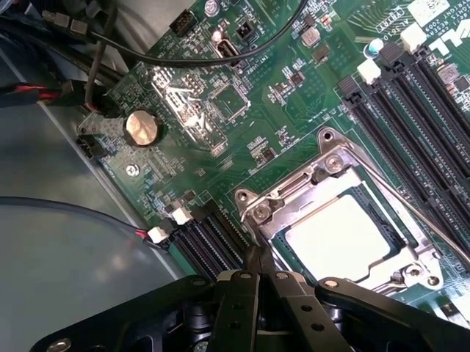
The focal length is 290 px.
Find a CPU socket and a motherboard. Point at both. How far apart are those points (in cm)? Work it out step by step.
CPU socket: pixel (340, 225), depth ≈ 14.9 cm
Motherboard: pixel (261, 144), depth ≈ 15.7 cm
Offset in the image plane ≈ 5.9 cm
Depth offset = 15.7 - 14.9 = 0.8 cm
Total distance = √(offset in the image plane² + depth offset²) = √(5.9² + 0.8²) = 6.0 cm
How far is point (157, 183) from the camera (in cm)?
17.8
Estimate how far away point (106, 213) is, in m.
0.169
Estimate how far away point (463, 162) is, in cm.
13.4
